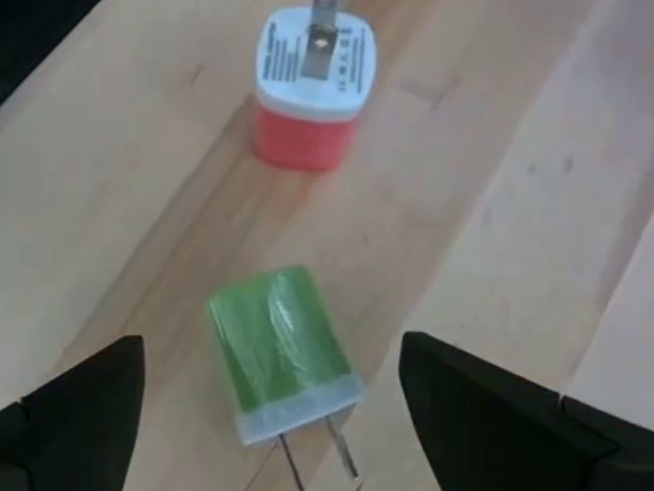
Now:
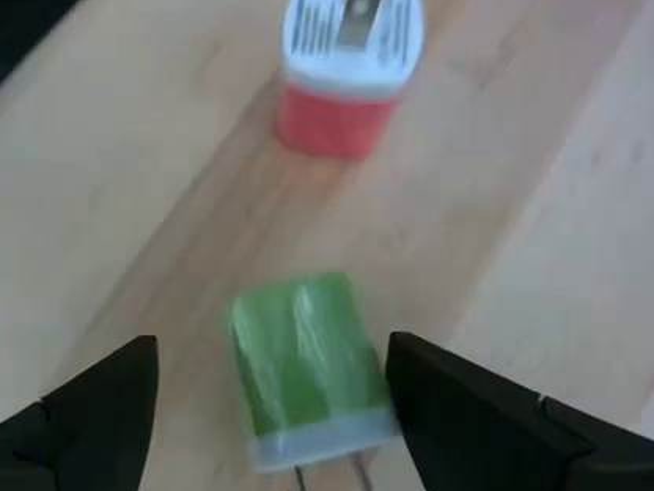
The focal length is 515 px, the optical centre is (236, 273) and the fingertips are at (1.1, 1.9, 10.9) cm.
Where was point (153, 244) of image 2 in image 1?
[143, 246]
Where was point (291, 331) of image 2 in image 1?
[266, 320]
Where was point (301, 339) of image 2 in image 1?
[275, 325]
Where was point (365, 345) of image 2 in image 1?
[330, 329]
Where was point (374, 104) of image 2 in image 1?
[337, 125]
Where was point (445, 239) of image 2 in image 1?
[402, 238]
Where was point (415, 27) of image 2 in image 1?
[369, 59]
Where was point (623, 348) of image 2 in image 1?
[556, 328]
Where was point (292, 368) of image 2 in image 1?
[269, 351]
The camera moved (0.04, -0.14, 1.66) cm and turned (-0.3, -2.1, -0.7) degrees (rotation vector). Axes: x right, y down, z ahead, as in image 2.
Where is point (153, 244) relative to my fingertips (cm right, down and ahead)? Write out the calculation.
Match in image 1: (143, 246)
Lens distortion: small
Corrected for the turn = (143, 246) rotated by (0.3, 2.1, 0.7) degrees = (163, 242)
Parallax in x = 163 - 153 = 10 px
Pixels from centre = 163 - 236 = -73 px
Depth = (focal length * move right - pixels from centre * move ahead) / parallax = (515 * 0.04 - (-73) * 1.66) / 10 = (20.6 - (-121.18)) / 10 = 141.78 / 10 = 14.2 cm
Right of the camera = (x - centre x) * depth / focal length = (153 - 236) * 14.2 / 515 = -2.3 cm
Down from the camera = (y - centre y) * depth / focal length = (244 - 273) * 14.2 / 515 = -0.8 cm
Offset = (right, down, depth) - fingertips = (-2.3, -0.8, 14.2) - (1.1, 1.9, 10.9) = (-3.4, -2.7, 3.3) cm
Would the fingertips close on that exact spot? no
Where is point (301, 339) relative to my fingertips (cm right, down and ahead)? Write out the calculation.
Match in image 1: (275, 325)
Lens distortion: small
Corrected for the turn = (275, 325) rotated by (0.3, 2.1, 0.7) degrees = (293, 323)
Parallax in y = 323 - 339 = -16 px
Pixels from centre = 323 - 273 = 50 px
Depth = (focal length * move down - pixels from centre * move ahead) / parallax = (515 * (-0.14) - 50 * 1.66) / (-16) = (-72.1 - 83) / (-16) = -155.1 / (-16) = 9.7 cm
Right of the camera = (x - centre x) * depth / focal length = (301 - 236) * 9.7 / 515 = 1.2 cm
Down from the camera = (y - centre y) * depth / focal length = (339 - 273) * 9.7 / 515 = 1.2 cm
Offset = (right, down, depth) - fingertips = (1.2, 1.2, 9.7) - (1.1, 1.9, 10.9) = (0.1, -0.7, -1.2) cm
Would the fingertips close on that exact spot? maybe
